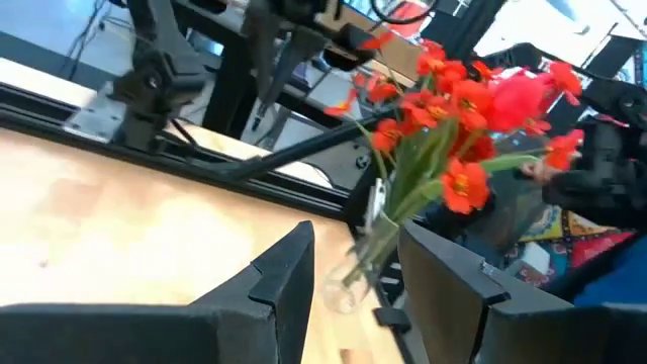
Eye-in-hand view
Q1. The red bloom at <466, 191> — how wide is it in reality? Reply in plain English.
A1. The span of the red bloom at <466, 191> from edge to edge is 0.027 m.

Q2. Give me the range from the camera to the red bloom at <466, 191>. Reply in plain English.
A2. The camera sees the red bloom at <466, 191> at a depth of 0.213 m.

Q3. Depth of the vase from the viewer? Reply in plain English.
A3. Relative to the camera, the vase sits at a depth of 0.411 m.

